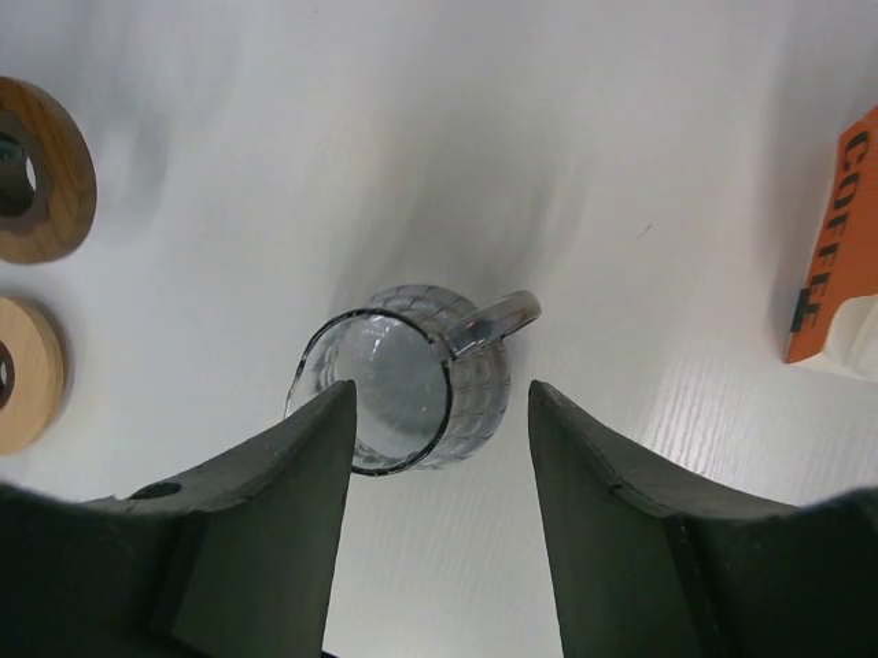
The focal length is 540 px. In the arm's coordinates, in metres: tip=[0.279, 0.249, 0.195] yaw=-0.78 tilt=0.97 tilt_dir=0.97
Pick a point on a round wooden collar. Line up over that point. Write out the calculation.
Round wooden collar: at (47, 218)
Spot straight below the gripper: (520, 376)
Gap right in the picture ≈ -0.238 m
Gap up in the picture ≈ 0.088 m
Picture right, in the arm's axes = (cos(yaw), sin(yaw)) = (cos(-0.78), sin(-0.78)) = (0.711, -0.703)
Picture up, in the arm's axes = (-sin(yaw), cos(yaw)) = (0.703, 0.711)
Move = gap right × picture right + gap up × picture up = -0.238 × (0.711, -0.703) + 0.088 × (0.703, 0.711) = (-0.107, 0.230) m
Target = tip + move = (0.279, 0.249) + (-0.107, 0.230) = (0.172, 0.479) m
Length of the move = √((-0.107)² + 0.230²) = 0.254 m
Lined up already (within 0.02 m)? 0.254 ≥ 0.02, so no
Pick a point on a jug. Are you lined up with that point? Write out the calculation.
Jug: at (406, 428)
Spot straight below the gripper: (520, 376)
Gap right in the picture ≈ -0.068 m
Gap up in the picture ≈ -0.031 m
Picture right, in the arm's axes = (cos(yaw), sin(yaw)) = (cos(-0.78), sin(-0.78)) = (0.711, -0.703)
Picture up, in the arm's axes = (-sin(yaw), cos(yaw)) = (0.703, 0.711)
Move = gap right × picture right + gap up × picture up = -0.068 × (0.711, -0.703) + (-0.031) × (0.703, 0.711) = (-0.070, 0.026) m
Target = tip + move = (0.279, 0.249) + (-0.070, 0.026) = (0.209, 0.275) m
Length of the move = √((-0.070)² + 0.026²) = 0.075 m
Lined up (within 0.02 m)? 0.075 ≥ 0.02, so no
